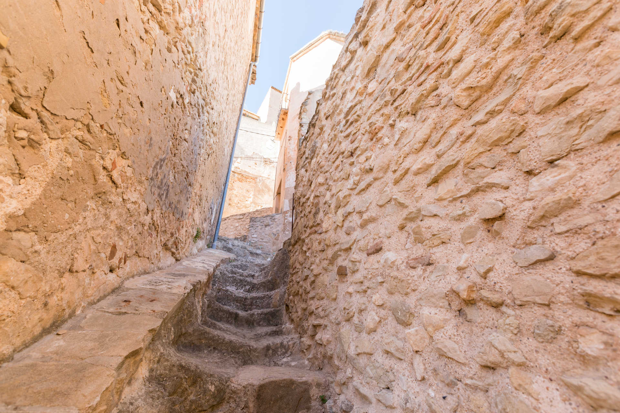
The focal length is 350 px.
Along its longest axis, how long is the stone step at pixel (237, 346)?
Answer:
3.1 feet.
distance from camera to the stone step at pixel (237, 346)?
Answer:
9.3 feet.
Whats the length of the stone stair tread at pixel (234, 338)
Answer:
3.1 feet.
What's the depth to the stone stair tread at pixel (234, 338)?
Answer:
9.6 feet.
